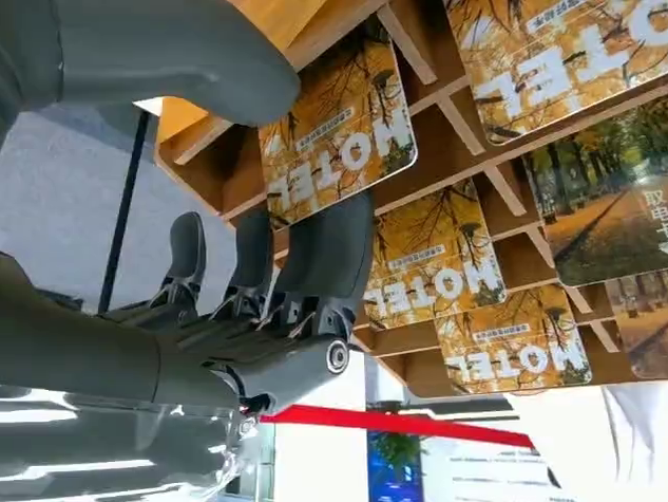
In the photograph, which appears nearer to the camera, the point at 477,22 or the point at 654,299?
the point at 477,22

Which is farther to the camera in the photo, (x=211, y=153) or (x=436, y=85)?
(x=211, y=153)

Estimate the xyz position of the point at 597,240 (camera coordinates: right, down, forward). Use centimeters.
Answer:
(7.1, -0.3, 13.0)

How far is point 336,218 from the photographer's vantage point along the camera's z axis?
0.135 metres

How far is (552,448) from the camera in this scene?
598mm

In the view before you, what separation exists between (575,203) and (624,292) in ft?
0.154

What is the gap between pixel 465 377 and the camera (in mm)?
193

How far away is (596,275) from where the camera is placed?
13.0 centimetres

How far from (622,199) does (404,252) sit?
0.066 m

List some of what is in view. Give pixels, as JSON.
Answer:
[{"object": "box", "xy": [294, 13]}]

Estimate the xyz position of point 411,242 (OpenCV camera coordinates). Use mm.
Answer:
(27, -3, 165)

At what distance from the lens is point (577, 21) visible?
96mm

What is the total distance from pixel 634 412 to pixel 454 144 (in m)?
0.594

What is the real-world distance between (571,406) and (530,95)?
23.07 inches

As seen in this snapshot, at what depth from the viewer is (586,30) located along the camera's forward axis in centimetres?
9.5

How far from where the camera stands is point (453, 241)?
156 mm

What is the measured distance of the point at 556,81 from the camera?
9.9 centimetres

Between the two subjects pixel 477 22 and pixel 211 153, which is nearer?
pixel 477 22
